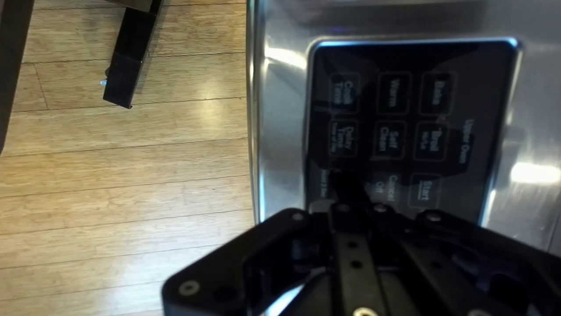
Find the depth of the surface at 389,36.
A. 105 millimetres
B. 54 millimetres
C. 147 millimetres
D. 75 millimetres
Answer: C
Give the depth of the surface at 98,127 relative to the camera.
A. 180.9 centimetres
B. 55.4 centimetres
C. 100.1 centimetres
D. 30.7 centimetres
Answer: C
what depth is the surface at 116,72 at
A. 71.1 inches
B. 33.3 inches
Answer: B
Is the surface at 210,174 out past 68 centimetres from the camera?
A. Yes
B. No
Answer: A
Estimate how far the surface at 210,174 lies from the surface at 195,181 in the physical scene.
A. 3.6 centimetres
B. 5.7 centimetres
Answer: B
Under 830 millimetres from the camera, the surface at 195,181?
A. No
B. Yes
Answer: A
